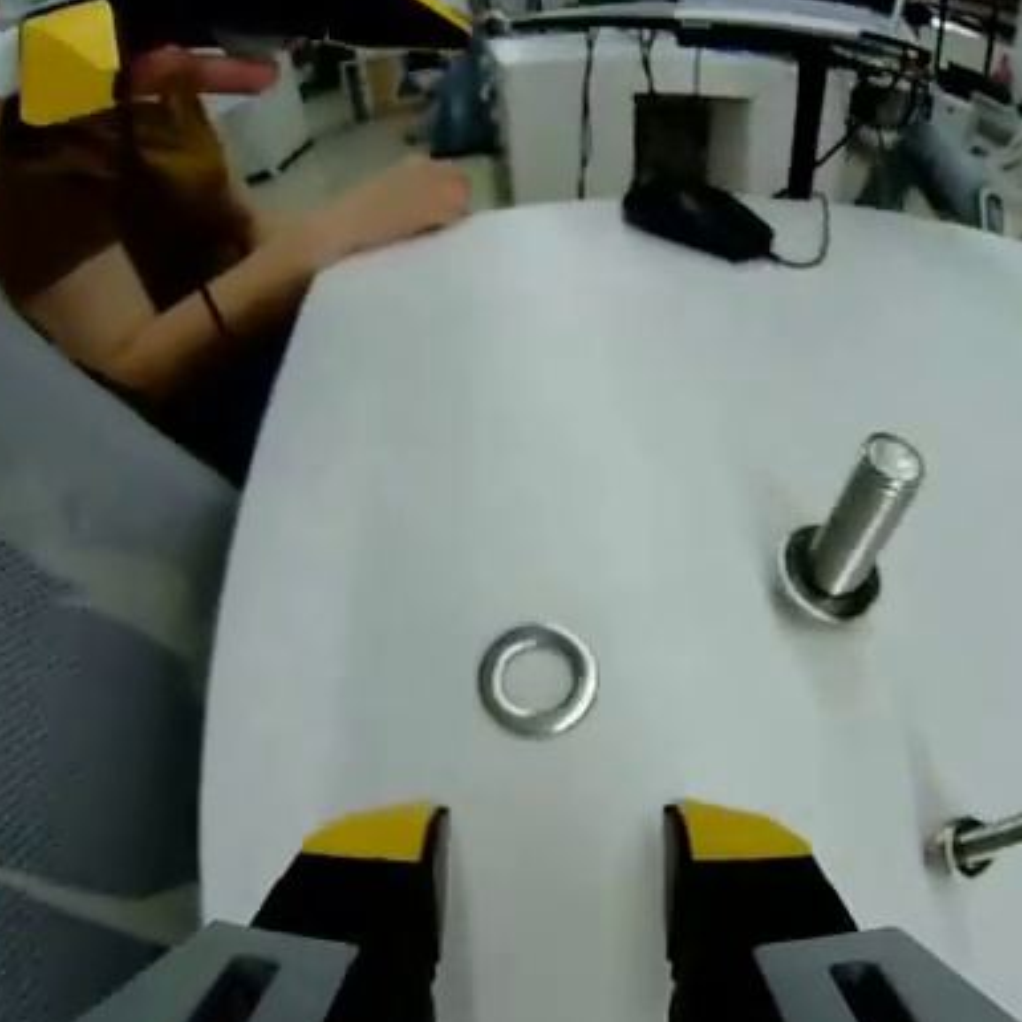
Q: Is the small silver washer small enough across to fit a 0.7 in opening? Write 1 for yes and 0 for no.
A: 0
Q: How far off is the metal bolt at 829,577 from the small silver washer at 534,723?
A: Roughly 4 in
